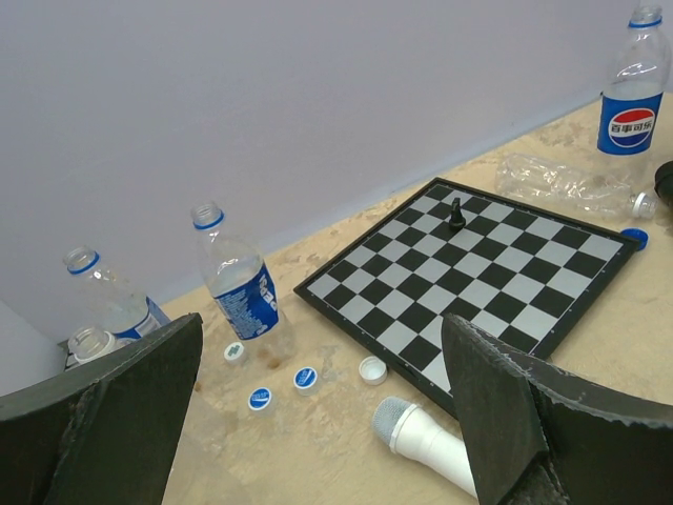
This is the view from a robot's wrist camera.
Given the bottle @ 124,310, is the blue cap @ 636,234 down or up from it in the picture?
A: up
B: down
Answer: A
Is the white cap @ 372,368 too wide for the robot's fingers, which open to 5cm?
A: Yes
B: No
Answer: B
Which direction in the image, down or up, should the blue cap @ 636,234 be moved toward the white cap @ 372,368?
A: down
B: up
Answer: A
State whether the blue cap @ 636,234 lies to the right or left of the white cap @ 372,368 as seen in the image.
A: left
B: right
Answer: B
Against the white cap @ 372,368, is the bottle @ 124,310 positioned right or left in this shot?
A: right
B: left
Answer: B
